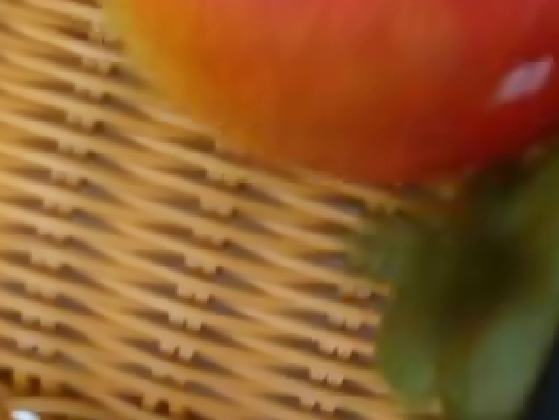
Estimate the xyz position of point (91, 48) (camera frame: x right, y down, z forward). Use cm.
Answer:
(-3.2, -2.7, 19.1)

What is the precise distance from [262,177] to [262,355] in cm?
3.1

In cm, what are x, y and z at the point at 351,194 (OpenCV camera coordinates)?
(1.2, -0.3, 19.5)

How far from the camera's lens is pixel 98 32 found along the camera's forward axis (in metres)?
0.191

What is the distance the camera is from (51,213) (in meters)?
0.197

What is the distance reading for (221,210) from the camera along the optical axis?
0.196 meters

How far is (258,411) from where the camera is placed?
0.658 ft

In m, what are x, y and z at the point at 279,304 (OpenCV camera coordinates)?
(0.000, 0.016, 0.198)

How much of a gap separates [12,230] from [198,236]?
0.107 ft

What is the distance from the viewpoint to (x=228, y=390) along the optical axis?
0.200 m

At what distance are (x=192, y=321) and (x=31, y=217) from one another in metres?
0.033

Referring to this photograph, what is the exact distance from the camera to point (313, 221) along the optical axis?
196 millimetres

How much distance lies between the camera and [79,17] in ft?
0.624

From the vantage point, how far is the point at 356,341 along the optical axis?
0.649 feet

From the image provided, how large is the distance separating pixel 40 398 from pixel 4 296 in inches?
0.73

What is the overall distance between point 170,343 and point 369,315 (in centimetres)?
3.5

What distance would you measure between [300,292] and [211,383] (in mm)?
22

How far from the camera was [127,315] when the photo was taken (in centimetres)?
19.9
